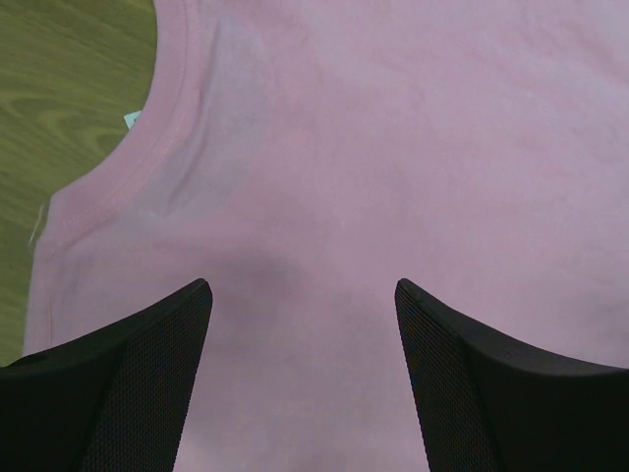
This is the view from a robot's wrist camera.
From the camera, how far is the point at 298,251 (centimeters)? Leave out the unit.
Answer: 22.2
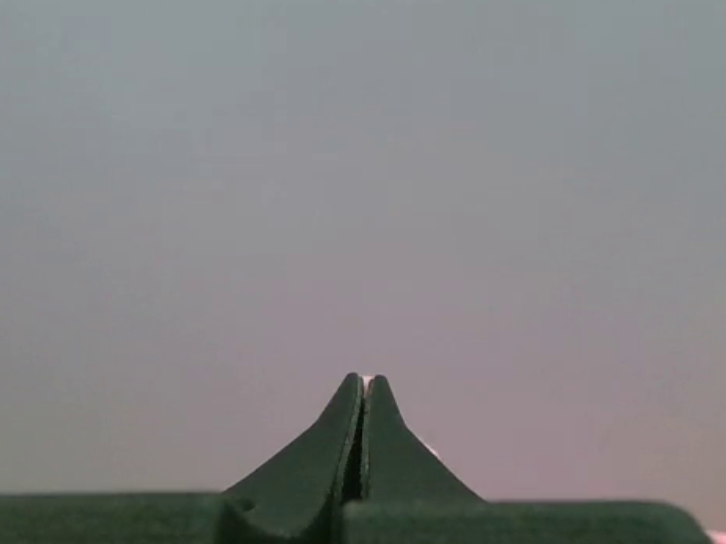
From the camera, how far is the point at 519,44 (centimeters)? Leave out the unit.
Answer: 44.6
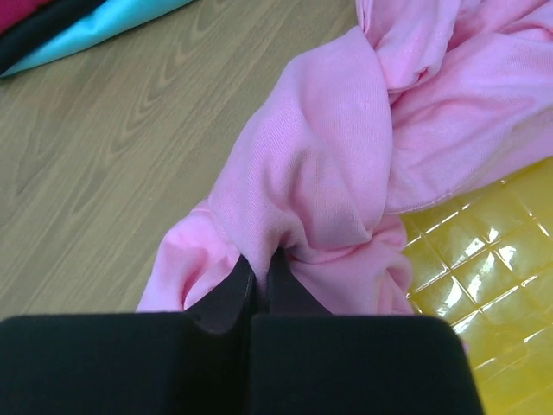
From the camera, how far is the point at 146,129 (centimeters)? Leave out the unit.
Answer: 26.3
